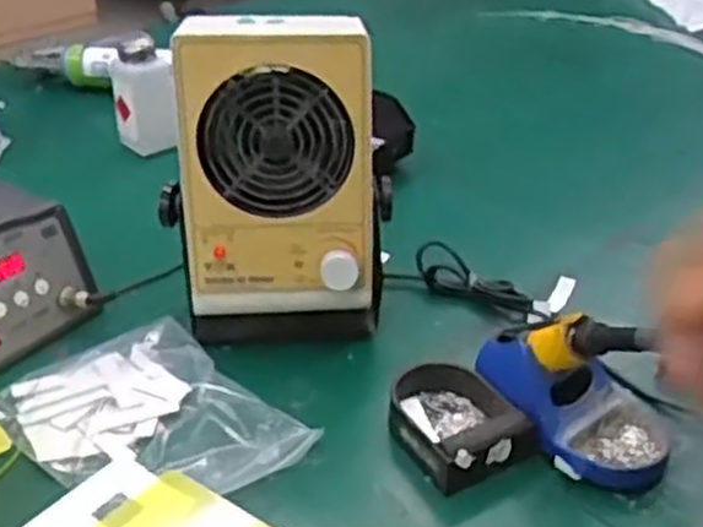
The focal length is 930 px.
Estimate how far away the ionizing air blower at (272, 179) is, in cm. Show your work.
Opposite edges: (286, 15), (286, 341)
True size: about 25.7 cm
Size in pixels = 341 - 15 = 326 px
Distance from the camera = focal length * true size / size in pixels = 930 * 25.7 / 326 = 73.3 cm
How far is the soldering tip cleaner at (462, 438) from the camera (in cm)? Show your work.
Opposite edges: (412, 368), (502, 469)
True size: about 9.8 cm
Size in pixels = sqrt((502 - 412)^2 + (469 - 368)^2) = 135 px
Distance from the camera = focal length * true size / size in pixels = 930 * 9.8 / 135 = 67.5 cm
